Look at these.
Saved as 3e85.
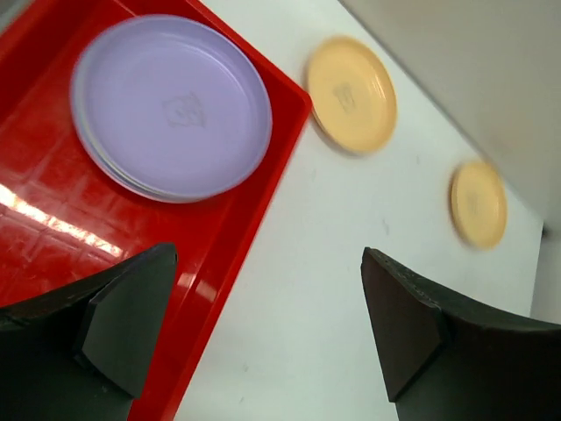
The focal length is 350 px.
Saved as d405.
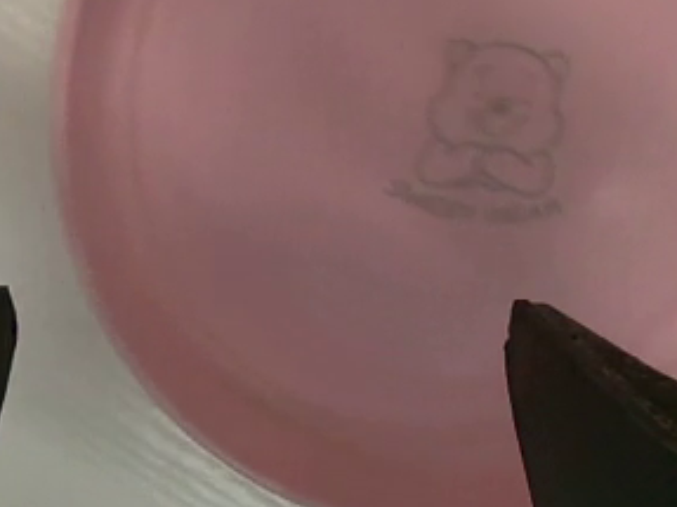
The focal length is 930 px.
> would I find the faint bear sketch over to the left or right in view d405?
Right
